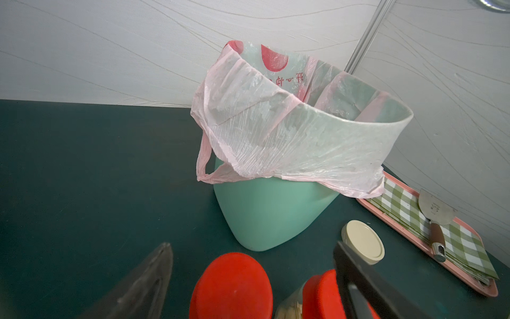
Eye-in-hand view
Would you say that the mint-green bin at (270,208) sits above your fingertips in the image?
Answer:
yes
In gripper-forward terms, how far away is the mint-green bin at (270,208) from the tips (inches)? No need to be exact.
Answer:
4 inches
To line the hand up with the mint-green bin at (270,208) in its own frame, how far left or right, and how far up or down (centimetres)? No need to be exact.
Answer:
right by 2 centimetres, then down by 7 centimetres
